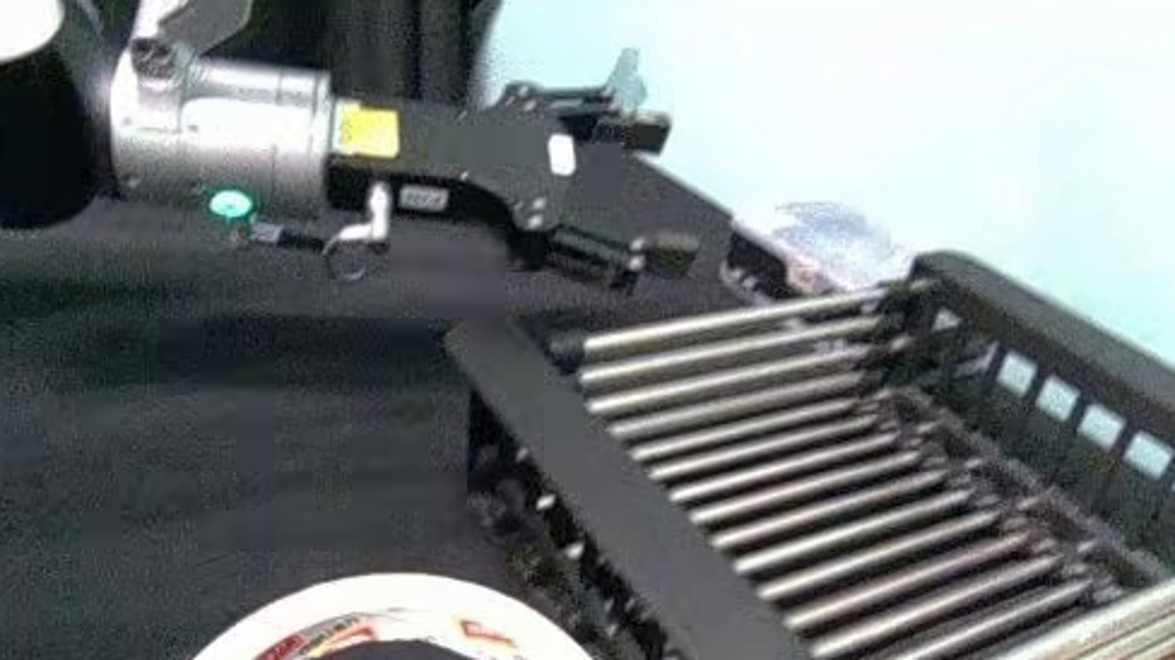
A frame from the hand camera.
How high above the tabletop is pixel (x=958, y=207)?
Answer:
0.079 meters.
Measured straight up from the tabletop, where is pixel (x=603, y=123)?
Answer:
0.137 meters.
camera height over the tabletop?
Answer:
0.260 meters.
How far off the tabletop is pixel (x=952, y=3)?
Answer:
0.183 meters.
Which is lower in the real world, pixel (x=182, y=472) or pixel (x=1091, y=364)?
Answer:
Pixel (x=182, y=472).
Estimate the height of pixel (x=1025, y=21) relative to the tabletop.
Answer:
0.184 meters.
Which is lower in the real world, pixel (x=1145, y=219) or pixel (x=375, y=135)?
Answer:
Pixel (x=1145, y=219).
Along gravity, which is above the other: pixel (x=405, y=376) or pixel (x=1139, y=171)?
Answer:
Pixel (x=1139, y=171).
